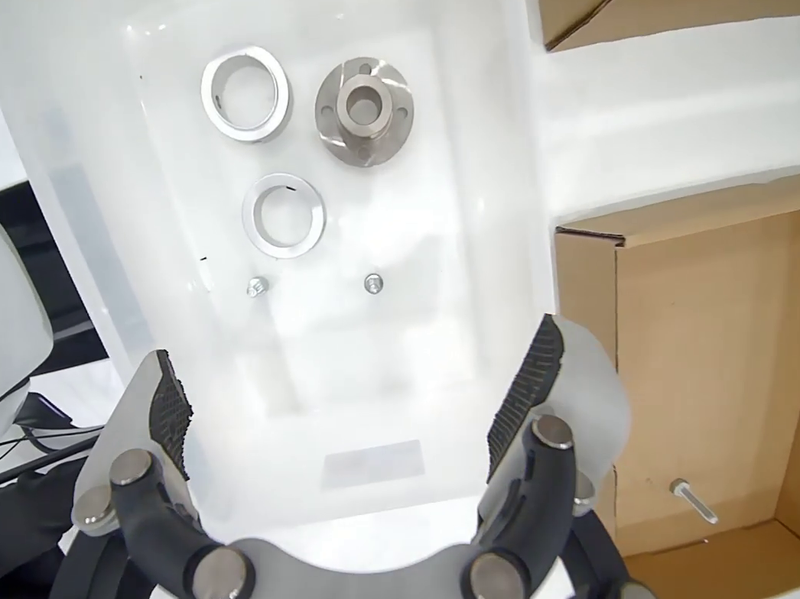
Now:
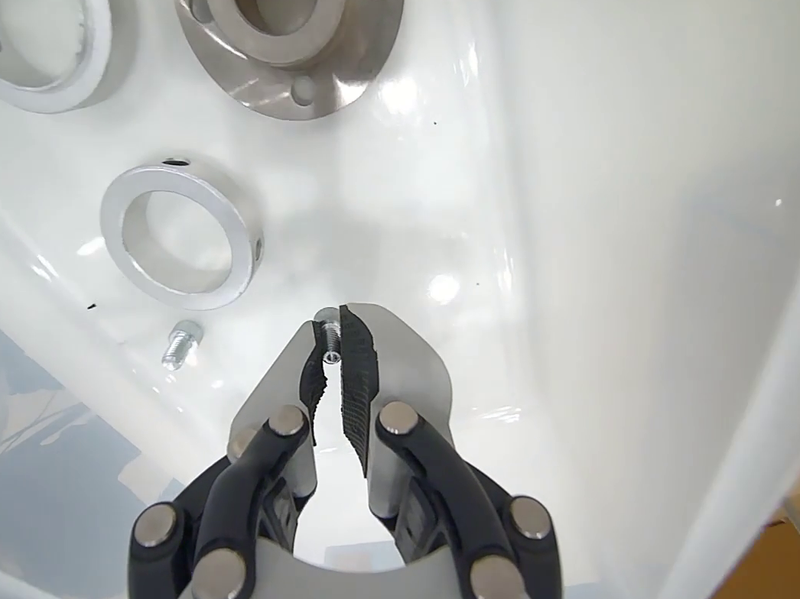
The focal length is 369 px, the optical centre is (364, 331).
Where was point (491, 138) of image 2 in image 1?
[449, 188]
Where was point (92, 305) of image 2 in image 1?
[203, 258]
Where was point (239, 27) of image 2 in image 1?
[346, 118]
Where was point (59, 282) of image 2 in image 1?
[188, 240]
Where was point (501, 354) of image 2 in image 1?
[456, 325]
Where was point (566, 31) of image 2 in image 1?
[482, 144]
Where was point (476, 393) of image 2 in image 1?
[439, 358]
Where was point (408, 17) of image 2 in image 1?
[413, 131]
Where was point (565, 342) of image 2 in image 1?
[496, 320]
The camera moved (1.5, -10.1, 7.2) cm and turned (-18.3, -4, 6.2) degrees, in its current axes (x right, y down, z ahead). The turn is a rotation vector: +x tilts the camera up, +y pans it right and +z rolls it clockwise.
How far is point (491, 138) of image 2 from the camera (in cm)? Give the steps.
Same point in image 1: (449, 188)
Lens distortion: small
Corrected for the turn = (449, 188) rotated by (18.3, 4, -6.2) degrees = (471, 9)
Shift in y = 9 − 138 = -129 px
Pixels from centre = 9 − 331 = -322 px
Depth = (focal length × move down − pixels from centre × move ahead) / shift = (369 × (-10.1) − (-322) × 7.2) / (-129) = (-3726.9 − (-2318.4)) / (-129) = -1408.5 / (-129) = 10.9 cm
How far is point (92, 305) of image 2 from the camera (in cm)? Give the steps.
Same point in image 1: (203, 258)
Lens distortion: small
Corrected for the turn = (203, 258) rotated by (18.3, 4, -6.2) degrees = (202, 146)
Shift in y = 146 − 305 = -159 px
Pixels from centre = 146 − 331 = -185 px
Depth = (focal length × move down − pixels from centre × move ahead) / shift = (369 × (-10.1) − (-185) × 7.2) / (-159) = (-3726.9 − (-1332)) / (-159) = -2394.9 / (-159) = 15.1 cm
